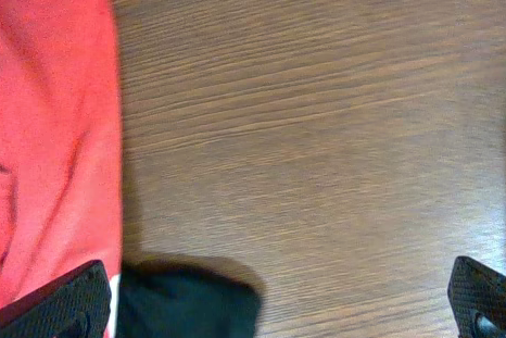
Which side of the fingers is the dark cloth at pixel <188, 309> on, and how far over? Roughly is fine. Say it as you would aloud.
Answer:
Left: sixty-six millimetres
Up or down, and how much, to bring the fingers in line with the dark cloth at pixel <188, 309> in the wrist camera picture? Roughly is fine. Say it as you would aloud.
Answer:
Down: one hundred thirty-seven millimetres
